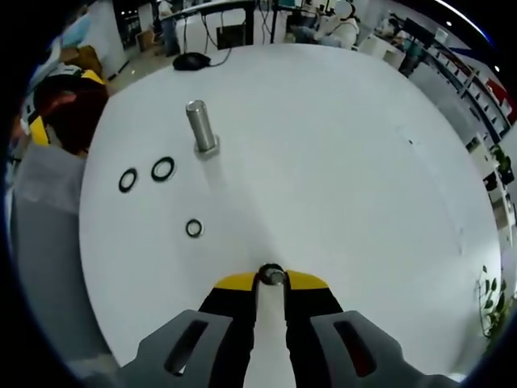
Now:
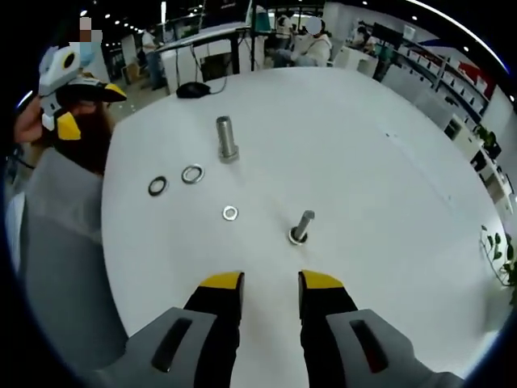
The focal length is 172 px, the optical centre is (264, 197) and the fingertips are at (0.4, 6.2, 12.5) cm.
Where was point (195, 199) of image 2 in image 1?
[162, 200]
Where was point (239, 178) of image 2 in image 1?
[214, 179]
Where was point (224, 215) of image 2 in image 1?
[187, 228]
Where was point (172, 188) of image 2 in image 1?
[141, 185]
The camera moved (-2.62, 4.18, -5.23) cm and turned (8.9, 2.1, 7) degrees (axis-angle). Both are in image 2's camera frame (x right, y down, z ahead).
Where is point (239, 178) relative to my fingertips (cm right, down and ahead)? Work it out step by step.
In image 1: (214, 179)
Lens distortion: small
Corrected for the turn = (214, 179) rotated by (-8.9, -2.1, -7) degrees = (207, 212)
Shift in y = 212 - 178 = 34 px
Pixels from centre = 212 - 197 = 15 px
Depth = (focal length * move down - pixels from centre * move ahead) / shift = (172 * 4.18 - 15 * (-5.23)) / 34 = (718.96 - (-78.45)) / 34 = 797.41 / 34 = 23.5 cm
Right of the camera = (x - centre x) * depth / focal length = (239 - 264) * 23.5 / 172 = -3.4 cm
Down from the camera = (y - centre y) * depth / focal length = (178 - 197) * 23.5 / 172 = -2.6 cm
Offset = (right, down, depth) - fingertips = (-3.4, -2.6, 23.5) - (0.4, 6.2, 12.5) = (-3.8, -8.8, 11.0) cm
Between the fingers? no
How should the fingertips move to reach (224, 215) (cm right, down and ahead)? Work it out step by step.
In image 1: (187, 228)
Lens distortion: small
Corrected for the turn = (187, 228) rotated by (-8.9, -2.1, -7) degrees = (182, 268)
Shift in y = 268 - 215 = 53 px
Pixels from centre = 268 - 197 = 71 px
Depth = (focal length * move down - pixels from centre * move ahead) / shift = (172 * 4.18 - 71 * (-5.23)) / 53 = (718.96 - (-371.33)) / 53 = 1090.29 / 53 = 20.6 cm
Right of the camera ≈ -5.0 cm
Down from the camera ≈ 2.2 cm
Offset = (right, down, depth) - fingertips = (-5.0, 2.2, 20.6) - (0.4, 6.2, 12.5) = (-5.4, -4.0, 8.1) cm
Between the fingers? no
